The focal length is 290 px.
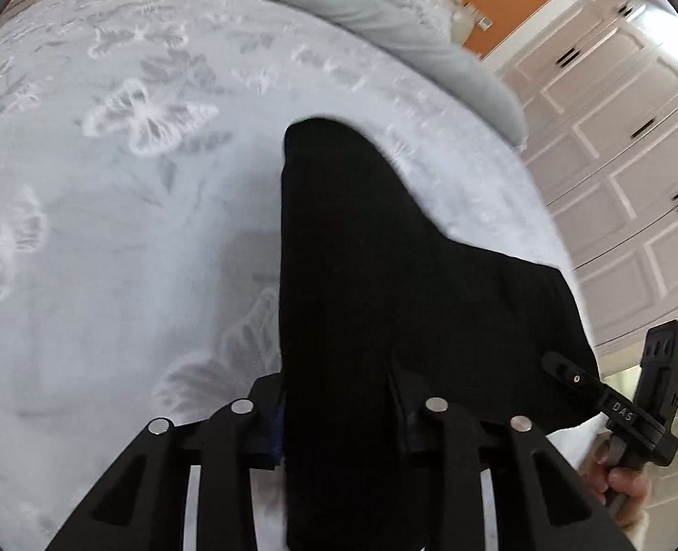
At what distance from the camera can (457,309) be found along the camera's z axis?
0.677 ft

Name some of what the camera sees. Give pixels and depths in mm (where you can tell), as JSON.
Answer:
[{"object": "butterfly-print bed cover", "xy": [108, 208], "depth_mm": 132}, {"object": "rolled grey duvet", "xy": [386, 17]}, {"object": "black pants", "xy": [386, 273]}]

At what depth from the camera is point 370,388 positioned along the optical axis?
109mm

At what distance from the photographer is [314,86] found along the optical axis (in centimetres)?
30.6

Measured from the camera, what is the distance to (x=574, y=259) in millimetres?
1095

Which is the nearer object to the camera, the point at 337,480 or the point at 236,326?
the point at 337,480

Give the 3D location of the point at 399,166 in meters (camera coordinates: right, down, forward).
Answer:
(0.071, -0.126, 0.310)

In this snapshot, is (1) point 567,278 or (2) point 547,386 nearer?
(2) point 547,386

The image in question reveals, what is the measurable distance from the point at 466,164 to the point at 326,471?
509 mm

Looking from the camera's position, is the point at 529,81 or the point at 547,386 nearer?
the point at 547,386

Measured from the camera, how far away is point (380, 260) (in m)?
0.157

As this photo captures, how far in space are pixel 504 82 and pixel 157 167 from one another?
2434 millimetres

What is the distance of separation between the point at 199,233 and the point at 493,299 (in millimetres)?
241

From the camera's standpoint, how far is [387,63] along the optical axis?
0.542 m

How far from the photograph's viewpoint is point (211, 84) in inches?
8.66

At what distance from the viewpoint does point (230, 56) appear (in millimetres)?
258

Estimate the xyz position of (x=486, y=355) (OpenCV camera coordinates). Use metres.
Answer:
(0.114, 0.062, 0.195)

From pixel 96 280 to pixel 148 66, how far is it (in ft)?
0.804
